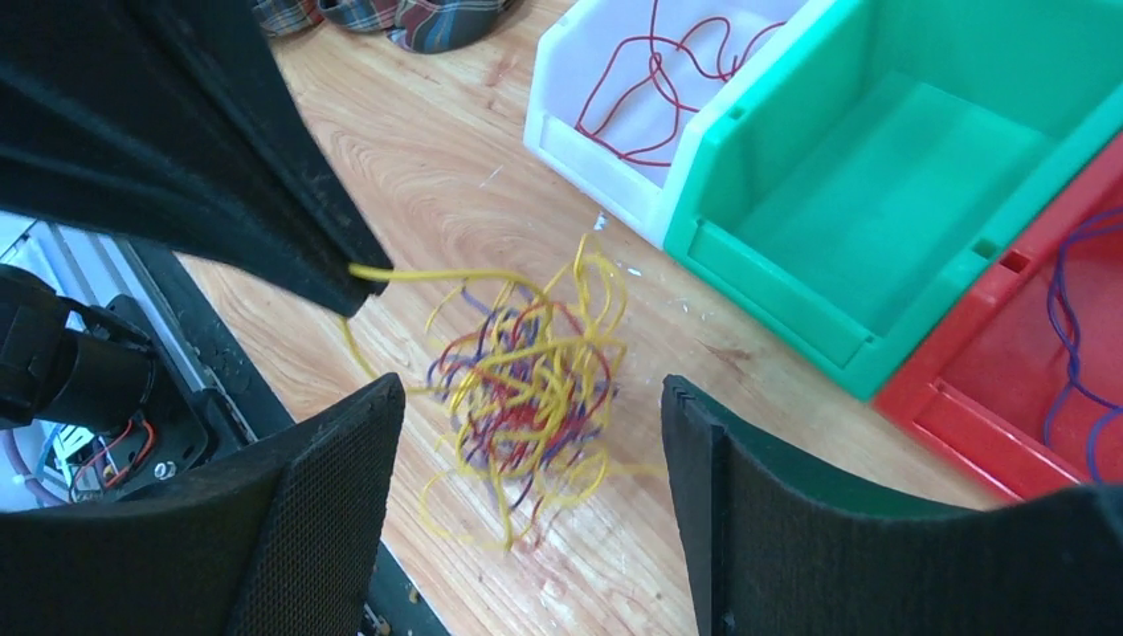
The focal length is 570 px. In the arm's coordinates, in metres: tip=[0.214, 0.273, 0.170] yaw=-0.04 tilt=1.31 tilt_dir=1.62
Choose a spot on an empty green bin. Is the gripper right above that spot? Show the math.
Empty green bin: pixel (742, 252)
Spot straight below the gripper: (648, 479)
Error right in the picture ≈ 0.059 m
Error up in the picture ≈ 0.092 m
Picture right, in the arm's axes = (cos(yaw), sin(yaw)) = (cos(-0.04), sin(-0.04)) = (0.999, -0.040)
Picture up, in the arm's axes = (-sin(yaw), cos(yaw)) = (0.040, 0.999)
Move = error right × picture right + error up × picture up = 0.059 × (0.999, -0.040) + 0.092 × (0.040, 0.999) = (0.063, 0.090) m
Goal = tip + move = (0.214, 0.273) + (0.063, 0.090) = (0.277, 0.363) m
Distance to move = √(0.063² + 0.090²) = 0.110 m
Lined up (within 0.02 m)? 0.110 ≥ 0.02, so no
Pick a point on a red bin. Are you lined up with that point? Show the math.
Red bin: pixel (981, 424)
Spot straight below the gripper: (648, 479)
Error right in the picture ≈ 0.135 m
Error up in the picture ≈ 0.006 m
Picture right, in the arm's axes = (cos(yaw), sin(yaw)) = (cos(-0.04), sin(-0.04)) = (0.999, -0.040)
Picture up, in the arm's axes = (-sin(yaw), cos(yaw)) = (0.040, 0.999)
Move = error right × picture right + error up × picture up = 0.135 × (0.999, -0.040) + 0.006 × (0.040, 0.999) = (0.135, 0.001) m
Goal = tip + move = (0.214, 0.273) + (0.135, 0.001) = (0.349, 0.274) m
Distance to move = √(0.135² + 0.001²) = 0.135 m
Lined up (within 0.02 m)? 0.135 ≥ 0.02, so no
